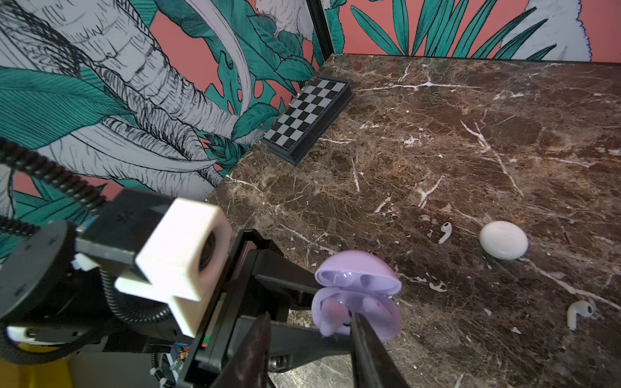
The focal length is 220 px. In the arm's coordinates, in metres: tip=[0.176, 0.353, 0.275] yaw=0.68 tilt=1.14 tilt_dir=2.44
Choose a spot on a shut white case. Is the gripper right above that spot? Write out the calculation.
Shut white case: at (503, 239)
Spot straight below the gripper: (327, 333)
Error right in the image: about 0.183 m
Error up in the image: about 0.114 m
Image right, in the arm's axes = (cos(yaw), sin(yaw)) = (cos(0.68), sin(0.68)) = (0.778, 0.629)
Image up, in the arm's axes = (-sin(yaw), cos(yaw)) = (-0.629, 0.778)
Move = error right * image right + error up * image up = 0.183 * (0.778, 0.629) + 0.114 * (-0.629, 0.778) = (0.071, 0.204) m
Goal = tip + move = (0.176, 0.353) + (0.071, 0.204) = (0.247, 0.557) m
Length of the move = sqrt(0.071^2 + 0.204^2) = 0.216 m
Lined up (within 0.02 m)? 0.216 >= 0.02, so no
